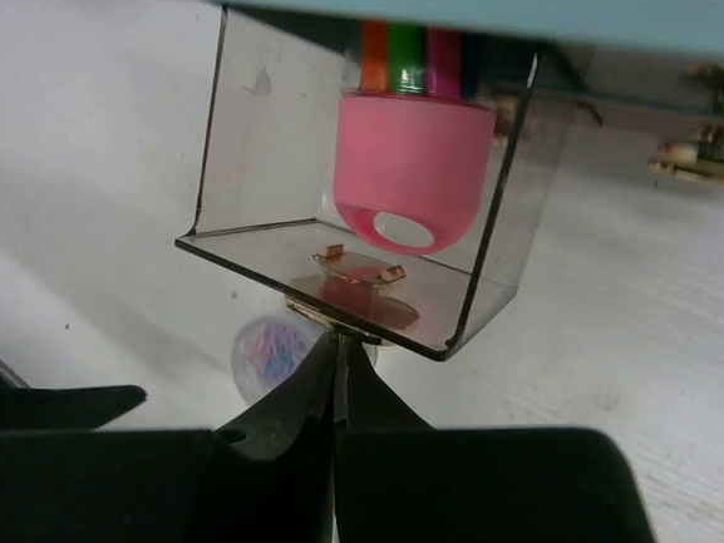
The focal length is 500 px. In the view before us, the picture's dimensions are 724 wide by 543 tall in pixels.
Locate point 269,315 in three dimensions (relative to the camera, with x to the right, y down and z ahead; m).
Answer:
(-0.058, 0.028, 0.312)

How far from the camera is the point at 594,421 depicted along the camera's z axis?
0.224m

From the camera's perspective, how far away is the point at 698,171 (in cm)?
15.4

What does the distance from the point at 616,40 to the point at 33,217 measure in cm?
48.7

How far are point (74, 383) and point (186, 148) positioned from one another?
10.11 inches

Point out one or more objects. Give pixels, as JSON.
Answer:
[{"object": "clear drawer", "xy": [457, 287]}]

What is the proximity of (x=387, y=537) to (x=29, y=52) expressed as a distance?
0.499 metres

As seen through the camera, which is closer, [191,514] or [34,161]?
[191,514]

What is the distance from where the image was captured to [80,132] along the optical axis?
381 millimetres

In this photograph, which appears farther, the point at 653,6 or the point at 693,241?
the point at 693,241

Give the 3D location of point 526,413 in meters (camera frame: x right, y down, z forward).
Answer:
(0.079, 0.069, 0.239)

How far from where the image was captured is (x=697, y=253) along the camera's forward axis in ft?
0.641

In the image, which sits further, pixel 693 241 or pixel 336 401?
pixel 693 241

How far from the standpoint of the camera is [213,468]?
0.116 ft

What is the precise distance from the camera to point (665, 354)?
0.206 meters

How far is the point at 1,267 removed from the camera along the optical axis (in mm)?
474

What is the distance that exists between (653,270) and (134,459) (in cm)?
21.9

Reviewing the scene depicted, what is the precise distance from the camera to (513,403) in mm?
241
